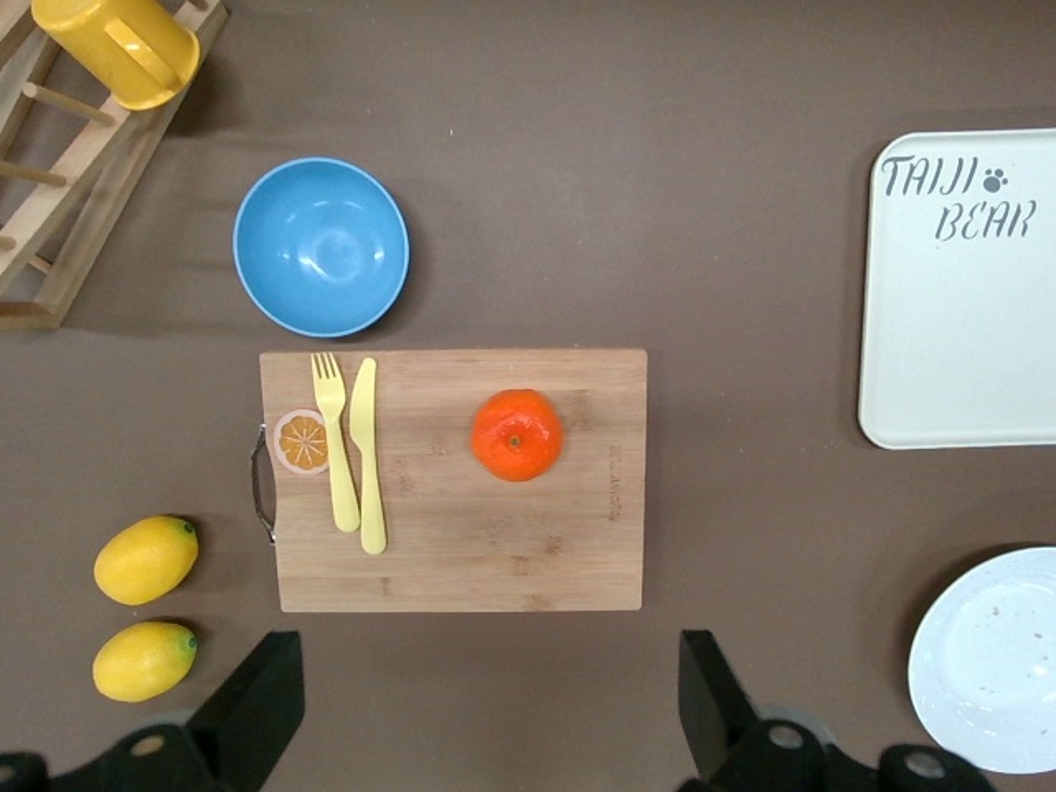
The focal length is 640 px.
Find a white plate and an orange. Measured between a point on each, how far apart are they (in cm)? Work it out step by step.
White plate: pixel (959, 334), depth ≈ 54.6 cm
Orange: pixel (518, 436), depth ≈ 49.0 cm
Difference in the image plane ≈ 38.7 cm
Depth difference = 54.6 − 49.0 = 5.6 cm
Total distance = √(difference in the image plane² + depth difference²) = √(38.7² + 5.6²) = 39.1 cm
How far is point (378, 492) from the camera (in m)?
0.558
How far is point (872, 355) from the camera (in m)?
0.547
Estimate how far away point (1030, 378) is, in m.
0.552
